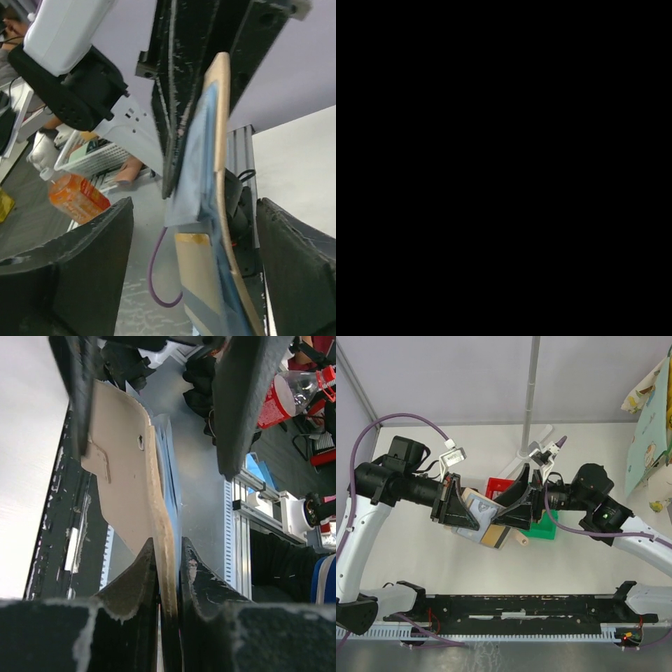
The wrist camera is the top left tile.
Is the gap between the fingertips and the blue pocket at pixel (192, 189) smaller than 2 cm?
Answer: Yep
